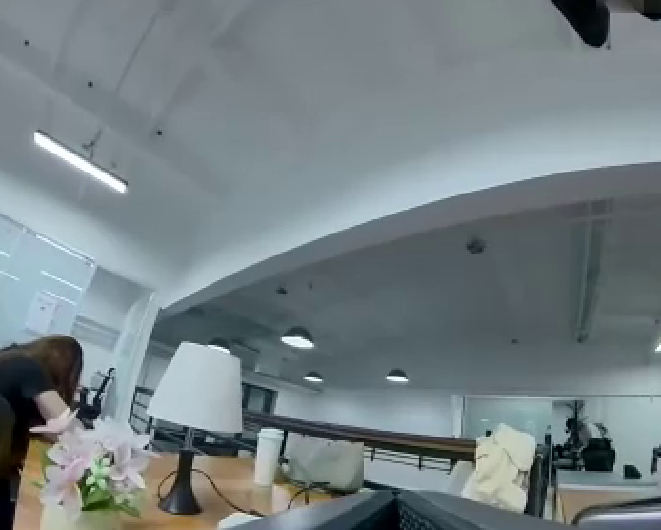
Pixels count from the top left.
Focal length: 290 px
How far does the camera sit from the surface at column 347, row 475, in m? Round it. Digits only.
0.8

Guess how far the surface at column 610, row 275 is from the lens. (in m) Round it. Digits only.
2.8

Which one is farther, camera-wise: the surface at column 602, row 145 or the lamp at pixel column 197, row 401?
surface at column 602, row 145

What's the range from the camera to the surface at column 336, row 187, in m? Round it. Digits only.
2.2

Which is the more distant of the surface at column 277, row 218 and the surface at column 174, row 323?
surface at column 174, row 323

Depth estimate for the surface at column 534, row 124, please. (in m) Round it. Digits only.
1.3

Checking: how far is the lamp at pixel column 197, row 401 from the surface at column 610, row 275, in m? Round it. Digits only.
4.6

